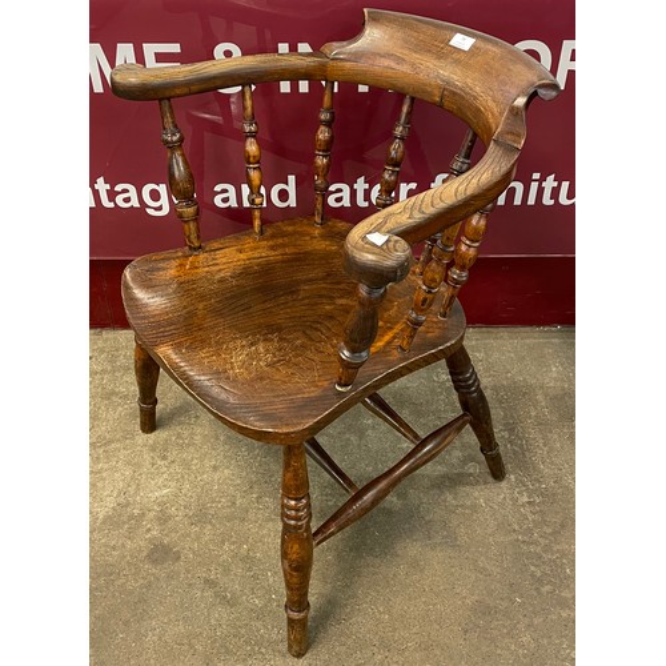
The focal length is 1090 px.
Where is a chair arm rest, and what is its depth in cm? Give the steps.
Position in the image: (215, 75)
Edges: (111, 85), (327, 61)
Apparent size = √((327 - 111)² + (85 - 61)²) = 217 px
Physical size ≈ 31.3 cm
Depth = focal length · physical size / apparent size = 1090 · 31.3 / 217 = 157.2 cm
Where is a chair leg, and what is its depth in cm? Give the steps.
Position in the image: (297, 545)
Edges: (295, 446), (297, 654)
Apparent size = √((297 - 295)² + (654 - 446)²) = 208 px
Physical size ≈ 29.7 cm
Depth = focal length · physical size / apparent size = 1090 · 29.7 / 208 = 155.6 cm
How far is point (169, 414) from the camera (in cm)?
203.6
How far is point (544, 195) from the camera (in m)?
1.971
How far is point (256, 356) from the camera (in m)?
1.534
